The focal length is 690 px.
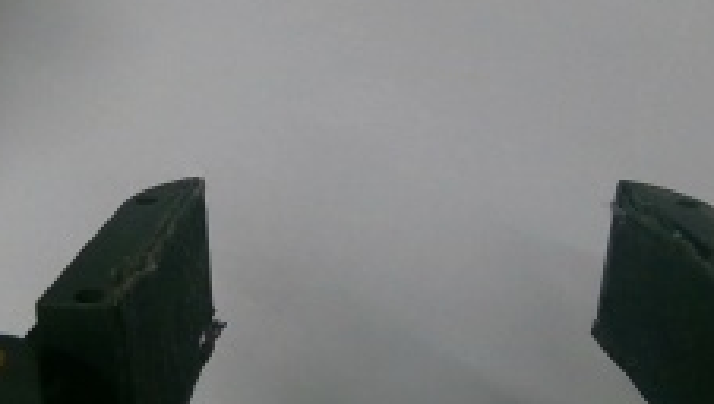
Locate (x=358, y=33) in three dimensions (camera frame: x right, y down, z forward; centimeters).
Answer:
(0.0, -4.6, 18.9)

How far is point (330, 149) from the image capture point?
0.534 ft

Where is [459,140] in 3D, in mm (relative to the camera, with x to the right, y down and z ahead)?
(24, -14, 161)

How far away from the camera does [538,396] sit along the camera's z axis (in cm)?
12.2

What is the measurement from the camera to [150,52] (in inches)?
7.57

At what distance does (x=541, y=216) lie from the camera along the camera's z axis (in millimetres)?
146

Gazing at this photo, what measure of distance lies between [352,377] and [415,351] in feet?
0.042

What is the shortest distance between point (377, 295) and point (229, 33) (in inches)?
3.79

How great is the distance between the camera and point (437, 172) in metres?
0.156

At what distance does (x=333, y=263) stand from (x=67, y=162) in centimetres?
7.5

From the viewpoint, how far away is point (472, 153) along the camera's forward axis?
0.158 m

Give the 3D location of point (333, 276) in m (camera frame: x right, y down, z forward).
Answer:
(-0.005, 0.015, 0.141)

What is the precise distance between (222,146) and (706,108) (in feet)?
0.376

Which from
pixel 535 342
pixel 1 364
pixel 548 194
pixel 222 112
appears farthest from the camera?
pixel 222 112

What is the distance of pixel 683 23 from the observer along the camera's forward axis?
17.9cm

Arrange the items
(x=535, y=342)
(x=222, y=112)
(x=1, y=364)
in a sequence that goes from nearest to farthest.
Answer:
(x=1, y=364)
(x=535, y=342)
(x=222, y=112)

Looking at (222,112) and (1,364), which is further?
(222,112)

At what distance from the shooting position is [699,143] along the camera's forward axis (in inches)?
6.07

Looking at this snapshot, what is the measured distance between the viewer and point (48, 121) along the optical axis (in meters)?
0.178

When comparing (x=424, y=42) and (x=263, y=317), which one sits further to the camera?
(x=424, y=42)

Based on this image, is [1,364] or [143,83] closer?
[1,364]

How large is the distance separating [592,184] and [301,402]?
7.7cm

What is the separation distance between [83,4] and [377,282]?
137 mm
